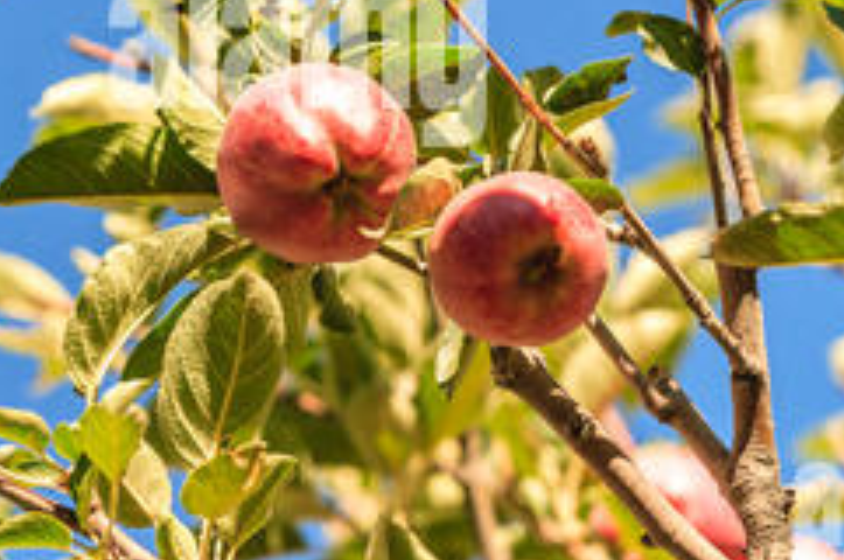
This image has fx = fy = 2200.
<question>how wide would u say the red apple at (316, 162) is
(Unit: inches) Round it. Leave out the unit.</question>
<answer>3</answer>
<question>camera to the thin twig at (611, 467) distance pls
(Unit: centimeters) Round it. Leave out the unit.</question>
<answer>72</answer>
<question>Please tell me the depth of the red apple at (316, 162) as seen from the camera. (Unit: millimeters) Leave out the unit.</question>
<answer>732</answer>
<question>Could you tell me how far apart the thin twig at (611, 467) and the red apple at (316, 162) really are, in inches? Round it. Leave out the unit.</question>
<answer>5</answer>
